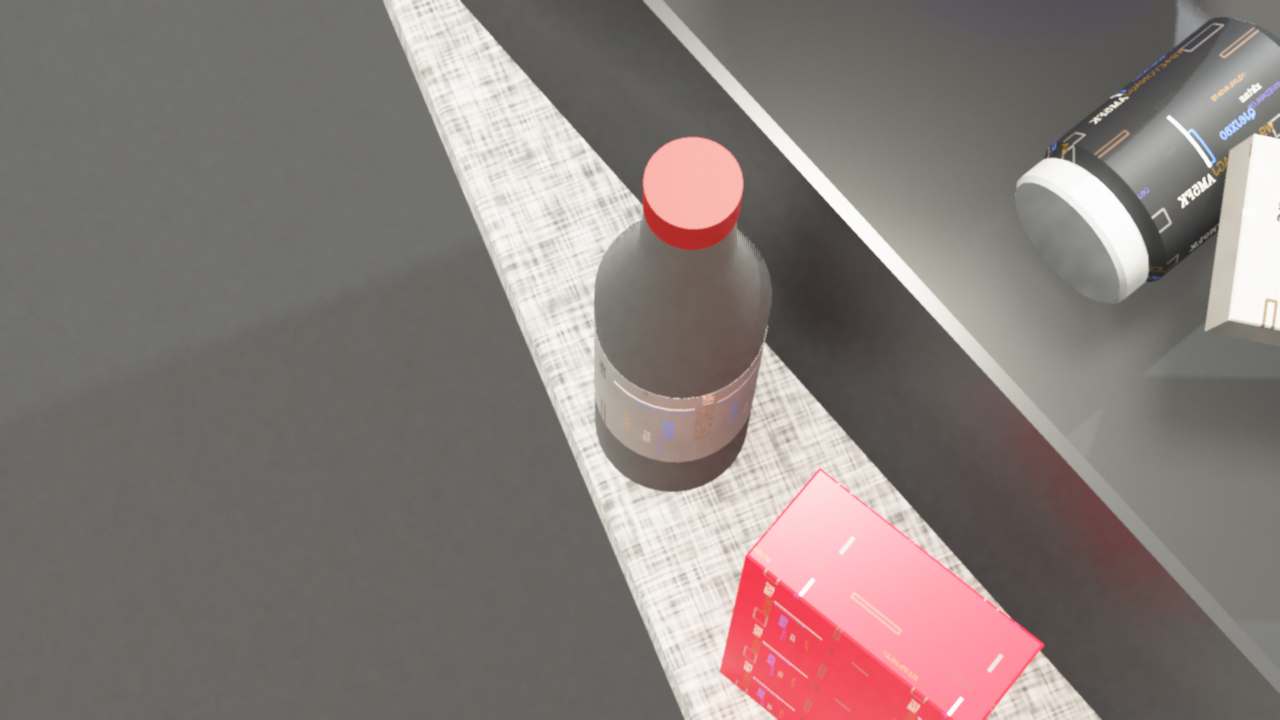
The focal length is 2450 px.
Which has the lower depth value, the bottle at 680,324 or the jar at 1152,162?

The bottle, by the look of it.

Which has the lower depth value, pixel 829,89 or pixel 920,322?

Pixel 920,322, by the look of it.

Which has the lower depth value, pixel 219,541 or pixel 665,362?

Pixel 665,362, by the look of it.

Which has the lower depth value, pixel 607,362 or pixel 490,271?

Pixel 607,362, by the look of it.

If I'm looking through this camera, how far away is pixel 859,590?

It's roughly 756 mm from the lens.

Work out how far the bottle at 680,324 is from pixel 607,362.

56 mm or so.

